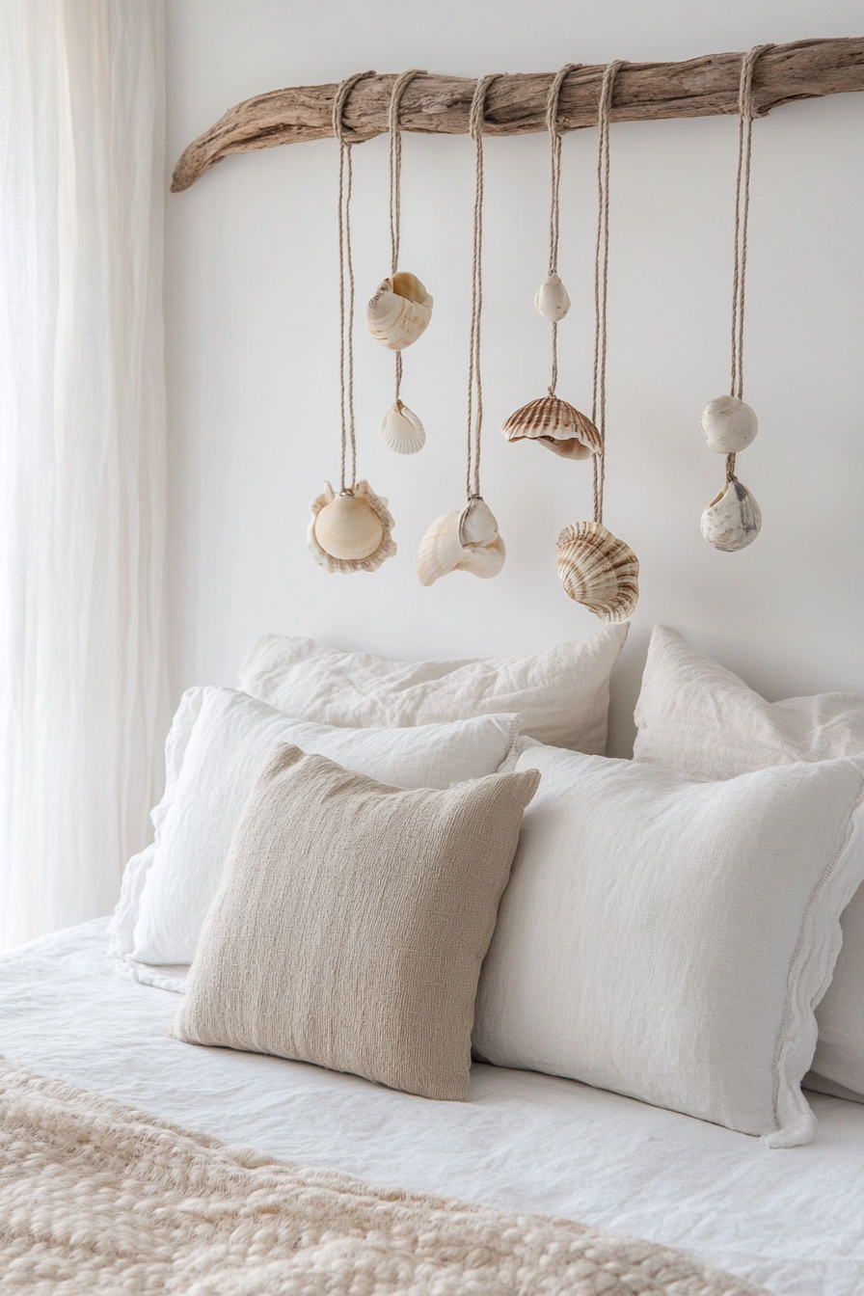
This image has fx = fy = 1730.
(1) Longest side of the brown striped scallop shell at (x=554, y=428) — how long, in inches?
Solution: 4.8 inches
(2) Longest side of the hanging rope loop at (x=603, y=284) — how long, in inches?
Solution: 23.8 inches
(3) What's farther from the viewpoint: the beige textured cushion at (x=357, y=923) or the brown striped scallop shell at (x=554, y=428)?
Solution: the brown striped scallop shell
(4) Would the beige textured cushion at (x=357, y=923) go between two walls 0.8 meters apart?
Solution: yes
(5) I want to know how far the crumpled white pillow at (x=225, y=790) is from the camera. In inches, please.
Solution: 84.4 inches
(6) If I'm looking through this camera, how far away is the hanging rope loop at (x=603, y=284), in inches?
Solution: 90.1 inches
